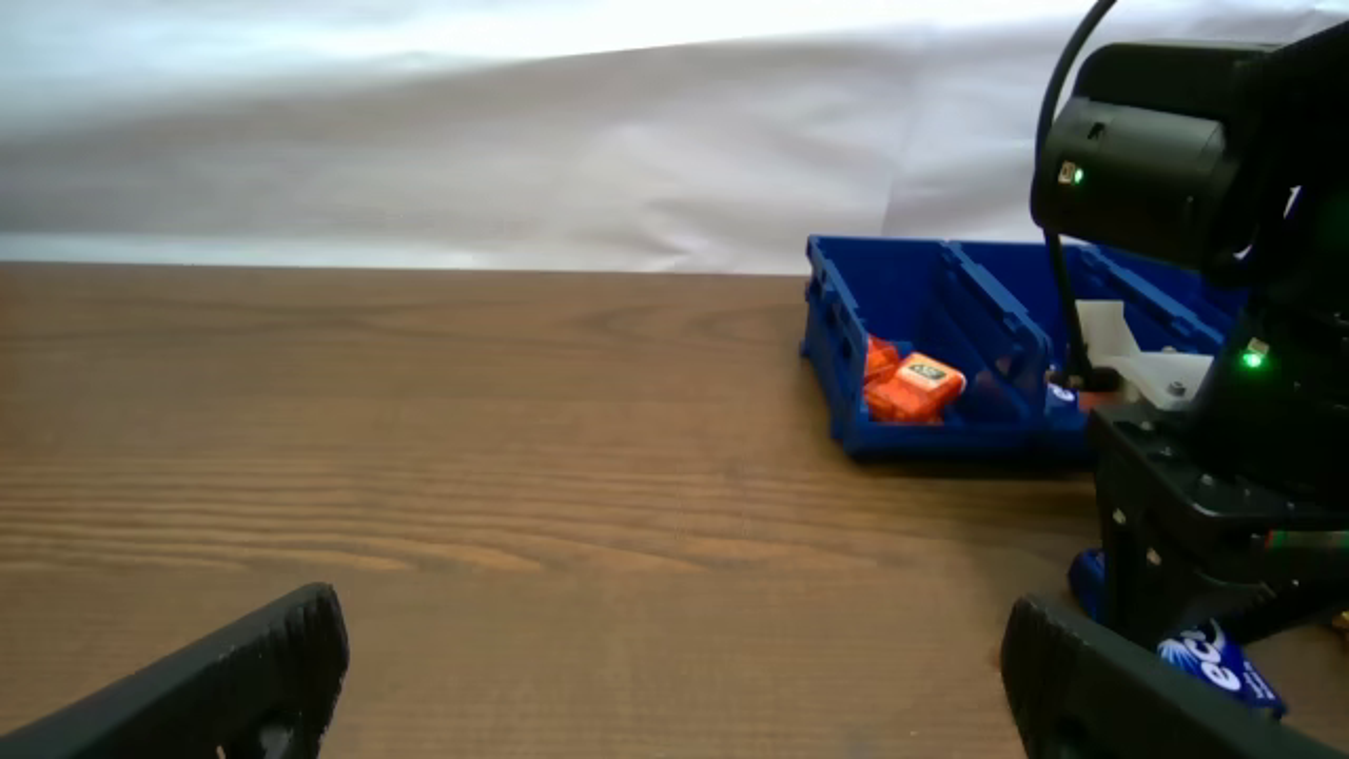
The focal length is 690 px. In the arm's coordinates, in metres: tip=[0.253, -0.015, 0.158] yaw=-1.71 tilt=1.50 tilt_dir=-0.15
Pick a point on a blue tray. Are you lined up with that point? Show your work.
Blue tray: at (953, 298)
Going straight down, the gripper lands: below the picture
Gap right in the picture ≈ 0.176 m
Gap up in the picture ≈ 0.358 m
Picture right, in the arm's axes = (cos(yaw), sin(yaw)) = (cos(-1.71), sin(-1.71)) = (-0.139, -0.990)
Picture up, in the arm's axes = (-sin(yaw), cos(yaw)) = (0.990, -0.139)
Move = gap right · picture right + gap up · picture up = 0.176 · (-0.139, -0.990) + 0.358 · (0.990, -0.139) = (0.330, -0.224) m
Target = tip + move = (0.253, -0.015) + (0.330, -0.224) = (0.583, -0.239) m
Length of the move = √(0.330² + (-0.224)²) = 0.399 m
Lined up (within 0.02 m)? 0.399 ≥ 0.02, so no
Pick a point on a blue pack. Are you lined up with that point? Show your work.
Blue pack: at (1196, 652)
Going straight down, the gripper lands: below the picture
Gap right in the picture ≈ 0.201 m
Gap up in the picture ≈ 0.114 m
Picture right, in the arm's axes = (cos(yaw), sin(yaw)) = (cos(-1.71), sin(-1.71)) = (-0.139, -0.990)
Picture up, in the arm's axes = (-sin(yaw), cos(yaw)) = (0.990, -0.139)
Move = gap right · picture right + gap up · picture up = 0.201 · (-0.139, -0.990) + 0.114 · (0.990, -0.139) = (0.085, -0.215) m
Target = tip + move = (0.253, -0.015) + (0.085, -0.215) = (0.338, -0.230) m
Length of the move = √(0.085² + (-0.215)²) = 0.231 m
Lined up (within 0.02 m)? 0.231 ≥ 0.02, so no
